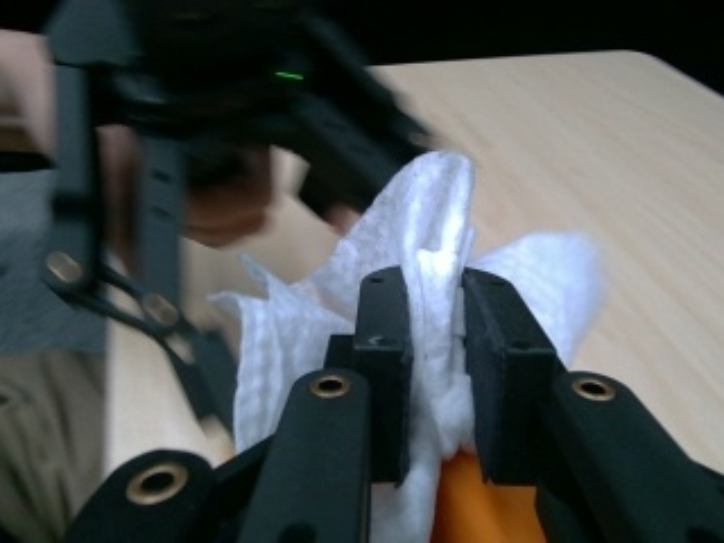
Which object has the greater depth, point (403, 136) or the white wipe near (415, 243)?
Point (403, 136) is more distant.
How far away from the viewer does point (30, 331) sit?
Somewhere near 103.8 cm.
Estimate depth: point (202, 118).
I'd say 14.0 cm.
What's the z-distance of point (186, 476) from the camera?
It's about 5.6 cm away.
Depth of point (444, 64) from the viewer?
It's 53.2 cm away.
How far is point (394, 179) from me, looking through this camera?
13.6 cm.
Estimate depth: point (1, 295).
The depth is 110.7 cm.
